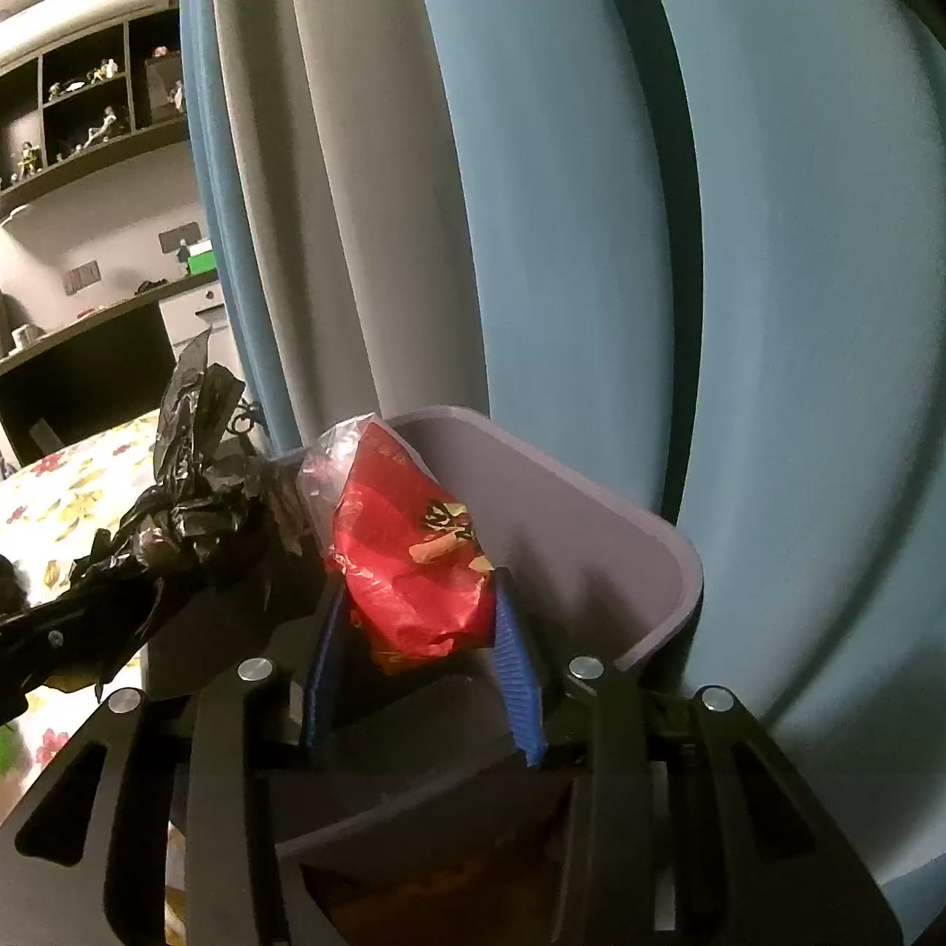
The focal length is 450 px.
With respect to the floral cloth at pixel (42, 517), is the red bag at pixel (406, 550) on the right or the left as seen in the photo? right
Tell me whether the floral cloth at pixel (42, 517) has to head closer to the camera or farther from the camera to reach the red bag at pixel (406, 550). closer
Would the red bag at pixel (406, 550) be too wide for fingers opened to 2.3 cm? Yes
